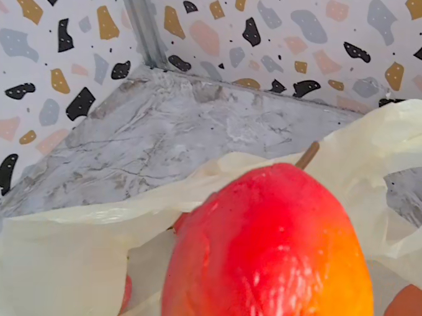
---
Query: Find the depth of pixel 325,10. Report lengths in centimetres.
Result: Roughly 58.4 centimetres.
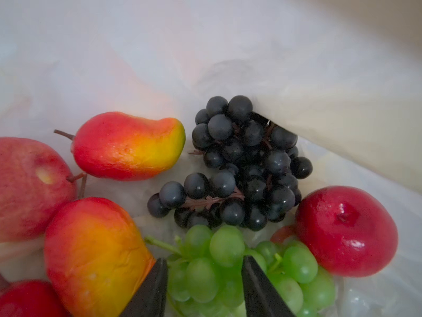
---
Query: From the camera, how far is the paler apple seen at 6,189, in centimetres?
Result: Roughly 9.1 centimetres.
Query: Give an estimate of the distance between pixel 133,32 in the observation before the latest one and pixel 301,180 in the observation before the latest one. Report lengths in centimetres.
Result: Roughly 71.4 centimetres.
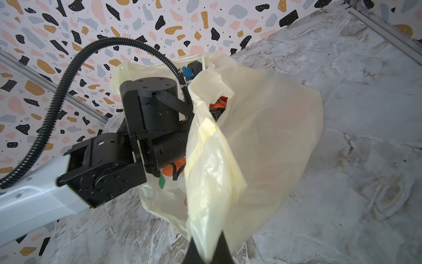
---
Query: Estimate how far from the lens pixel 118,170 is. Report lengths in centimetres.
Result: Roughly 16.4 centimetres.
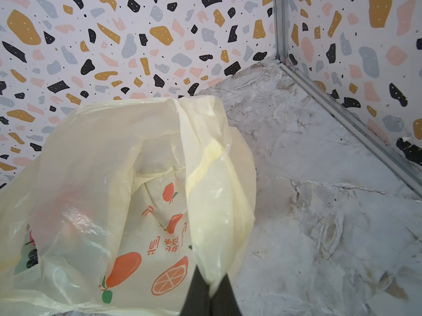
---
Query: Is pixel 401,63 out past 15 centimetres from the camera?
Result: Yes.
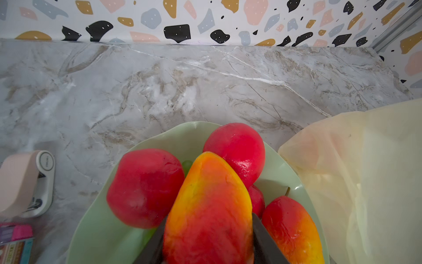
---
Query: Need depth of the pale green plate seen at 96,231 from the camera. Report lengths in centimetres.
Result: Roughly 12.4 centimetres.
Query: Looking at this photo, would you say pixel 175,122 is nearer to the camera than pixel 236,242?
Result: No.
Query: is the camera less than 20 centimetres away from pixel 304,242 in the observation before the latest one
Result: No.
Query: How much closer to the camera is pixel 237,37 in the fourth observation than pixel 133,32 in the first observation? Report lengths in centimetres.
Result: 21.6 centimetres.
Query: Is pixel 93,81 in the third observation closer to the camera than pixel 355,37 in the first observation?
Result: No.
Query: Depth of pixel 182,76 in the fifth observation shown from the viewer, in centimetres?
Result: Roughly 27.9 centimetres.
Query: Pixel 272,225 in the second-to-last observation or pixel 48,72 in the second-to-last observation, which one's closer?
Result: Pixel 272,225 in the second-to-last observation.
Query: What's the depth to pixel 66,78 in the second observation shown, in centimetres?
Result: Roughly 17.9 centimetres.
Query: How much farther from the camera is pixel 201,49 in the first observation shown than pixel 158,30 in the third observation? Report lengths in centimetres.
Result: 20.9 centimetres.
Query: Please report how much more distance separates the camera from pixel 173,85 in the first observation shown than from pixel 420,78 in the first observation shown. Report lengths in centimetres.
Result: Roughly 13.8 centimetres.
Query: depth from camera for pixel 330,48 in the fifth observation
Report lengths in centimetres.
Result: Roughly 42.5 centimetres.
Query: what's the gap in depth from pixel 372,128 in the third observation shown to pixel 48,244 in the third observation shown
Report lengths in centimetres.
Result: Roughly 29.9 centimetres.
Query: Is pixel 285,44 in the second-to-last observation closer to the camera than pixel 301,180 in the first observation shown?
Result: No.
